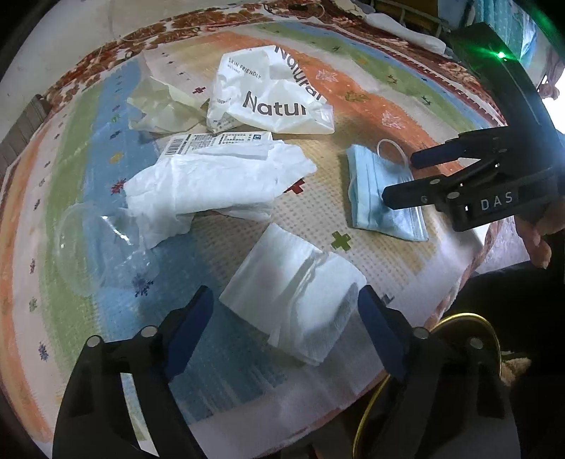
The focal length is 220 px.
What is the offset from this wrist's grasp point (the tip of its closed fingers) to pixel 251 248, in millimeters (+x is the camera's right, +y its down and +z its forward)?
(-24, -25, 20)

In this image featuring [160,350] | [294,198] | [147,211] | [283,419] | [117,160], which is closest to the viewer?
[160,350]

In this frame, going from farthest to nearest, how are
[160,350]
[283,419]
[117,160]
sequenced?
[117,160], [283,419], [160,350]

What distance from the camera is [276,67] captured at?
15.6cm

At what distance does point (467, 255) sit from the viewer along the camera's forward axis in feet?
0.52

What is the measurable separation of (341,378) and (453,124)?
40.5cm

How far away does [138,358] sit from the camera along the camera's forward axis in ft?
0.17

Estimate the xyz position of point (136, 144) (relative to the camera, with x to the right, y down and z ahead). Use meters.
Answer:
(-0.185, -0.110, 0.204)

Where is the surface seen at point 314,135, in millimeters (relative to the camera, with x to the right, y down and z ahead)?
(30, -102, 209)

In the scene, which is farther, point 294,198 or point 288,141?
point 288,141

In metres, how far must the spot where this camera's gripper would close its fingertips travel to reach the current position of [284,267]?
0.02

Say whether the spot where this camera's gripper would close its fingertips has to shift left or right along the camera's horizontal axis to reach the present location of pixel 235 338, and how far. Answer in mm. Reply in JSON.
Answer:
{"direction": "left", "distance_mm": 33}

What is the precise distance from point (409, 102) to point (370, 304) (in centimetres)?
35.2

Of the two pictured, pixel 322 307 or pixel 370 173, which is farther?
pixel 370 173

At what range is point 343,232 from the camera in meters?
0.16

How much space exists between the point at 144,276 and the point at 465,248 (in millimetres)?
289

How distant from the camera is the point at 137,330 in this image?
0.400 feet

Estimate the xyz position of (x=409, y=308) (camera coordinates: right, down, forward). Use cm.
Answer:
(9.3, 5.7, 13.8)

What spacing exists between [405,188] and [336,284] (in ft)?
0.27

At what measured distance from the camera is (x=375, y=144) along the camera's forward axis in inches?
8.29

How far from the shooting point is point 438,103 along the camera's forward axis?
11.08 inches

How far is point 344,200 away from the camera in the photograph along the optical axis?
6.76 inches

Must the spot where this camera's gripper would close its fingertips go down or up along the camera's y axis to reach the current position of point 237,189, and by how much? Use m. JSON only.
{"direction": "up", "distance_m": 0.064}

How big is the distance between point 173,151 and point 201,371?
0.578ft

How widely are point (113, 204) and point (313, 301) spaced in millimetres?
208

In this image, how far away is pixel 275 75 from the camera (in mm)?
162

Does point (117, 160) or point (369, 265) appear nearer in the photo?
point (369, 265)
